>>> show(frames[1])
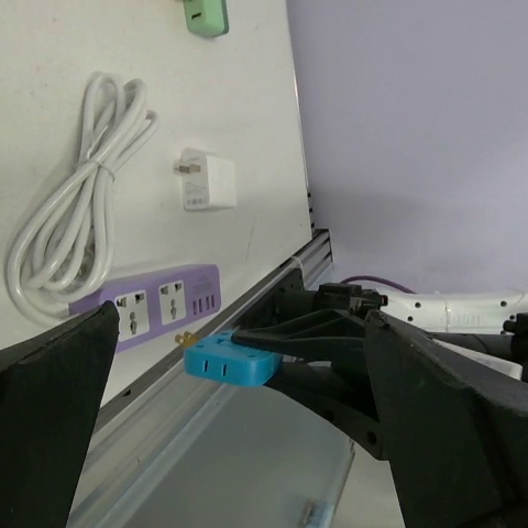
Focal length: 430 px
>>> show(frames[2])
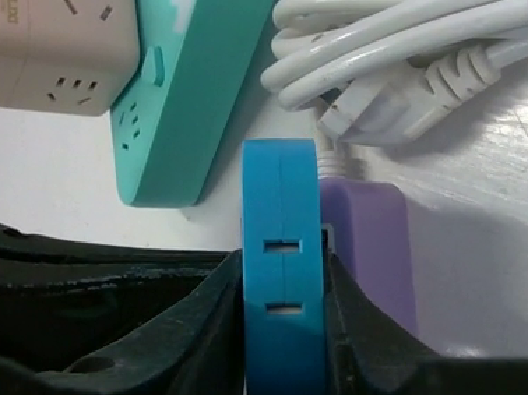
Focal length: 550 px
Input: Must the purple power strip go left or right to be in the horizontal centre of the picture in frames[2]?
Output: left
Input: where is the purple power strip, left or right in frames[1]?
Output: left
